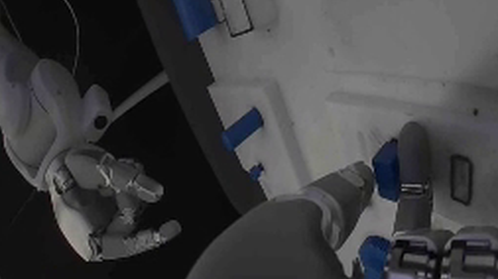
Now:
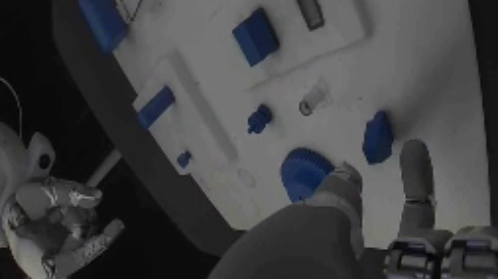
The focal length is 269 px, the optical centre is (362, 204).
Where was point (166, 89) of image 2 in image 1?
[255, 111]
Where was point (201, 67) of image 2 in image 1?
[303, 117]
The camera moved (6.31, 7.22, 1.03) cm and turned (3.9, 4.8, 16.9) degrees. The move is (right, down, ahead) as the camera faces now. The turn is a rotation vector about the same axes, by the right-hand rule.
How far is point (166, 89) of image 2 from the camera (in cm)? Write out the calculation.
Same point in image 1: (255, 111)
Lens distortion: too large to triangulate
Estimated depth ≈ 21.2 cm
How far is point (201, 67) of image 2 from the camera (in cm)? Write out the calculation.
Same point in image 1: (303, 117)
Lens distortion: too large to triangulate
Estimated depth ≈ 20.0 cm
